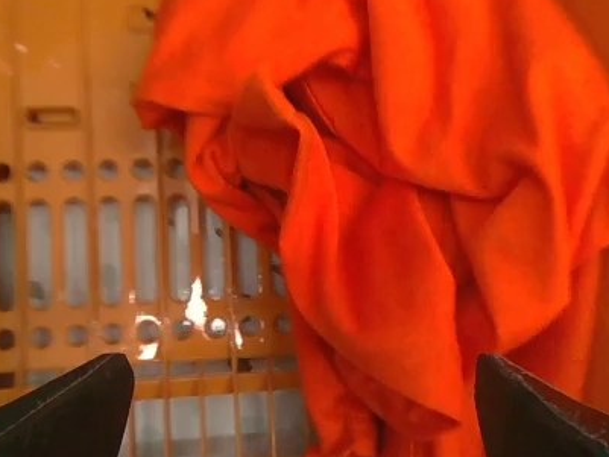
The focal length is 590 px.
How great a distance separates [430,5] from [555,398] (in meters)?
0.14

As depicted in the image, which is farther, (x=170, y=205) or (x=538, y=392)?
(x=170, y=205)

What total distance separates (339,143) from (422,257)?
0.06 meters

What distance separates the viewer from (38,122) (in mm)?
284

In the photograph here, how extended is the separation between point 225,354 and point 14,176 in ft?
0.42

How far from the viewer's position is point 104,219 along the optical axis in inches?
11.16

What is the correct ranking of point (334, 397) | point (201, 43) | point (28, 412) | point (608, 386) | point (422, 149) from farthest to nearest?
point (334, 397) > point (201, 43) > point (422, 149) > point (608, 386) > point (28, 412)

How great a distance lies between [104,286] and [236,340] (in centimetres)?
6.7

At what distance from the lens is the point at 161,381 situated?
0.27 meters

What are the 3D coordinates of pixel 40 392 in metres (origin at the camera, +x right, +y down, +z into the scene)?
(-0.051, 0.032, 0.114)

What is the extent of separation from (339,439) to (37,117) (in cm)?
20.1

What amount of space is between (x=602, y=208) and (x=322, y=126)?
0.10 metres

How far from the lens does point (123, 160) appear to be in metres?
0.29

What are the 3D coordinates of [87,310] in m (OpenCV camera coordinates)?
(-0.100, 0.038, 0.277)

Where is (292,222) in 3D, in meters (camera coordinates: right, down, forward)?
(-0.004, -0.002, 0.196)

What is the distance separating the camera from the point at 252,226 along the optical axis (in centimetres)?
24.5

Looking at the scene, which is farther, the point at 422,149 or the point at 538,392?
the point at 422,149

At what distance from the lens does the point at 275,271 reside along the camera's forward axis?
0.937ft

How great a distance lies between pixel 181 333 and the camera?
0.914ft

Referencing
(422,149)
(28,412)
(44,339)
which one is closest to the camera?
(28,412)

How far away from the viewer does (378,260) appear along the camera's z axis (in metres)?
0.19

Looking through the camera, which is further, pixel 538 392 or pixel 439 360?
pixel 439 360

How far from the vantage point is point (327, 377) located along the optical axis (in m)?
0.24
